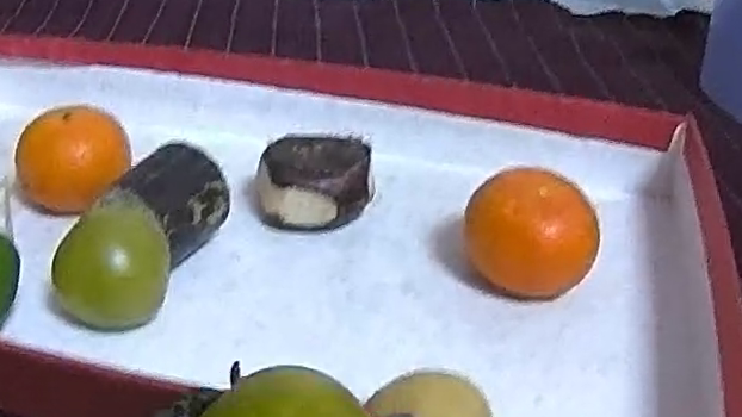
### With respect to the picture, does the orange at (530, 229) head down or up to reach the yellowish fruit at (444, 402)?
Down

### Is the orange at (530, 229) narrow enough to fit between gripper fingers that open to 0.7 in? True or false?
False

